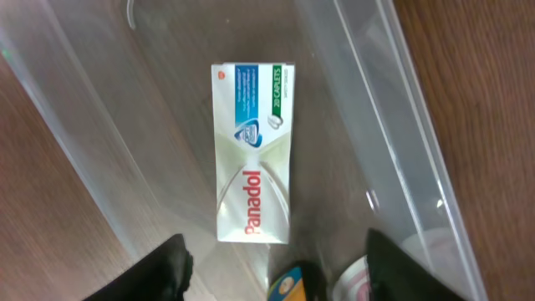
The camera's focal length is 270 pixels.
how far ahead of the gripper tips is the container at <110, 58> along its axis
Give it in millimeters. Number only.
129
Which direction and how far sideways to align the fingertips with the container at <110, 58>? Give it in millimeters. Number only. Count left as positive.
111
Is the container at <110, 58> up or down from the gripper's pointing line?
up
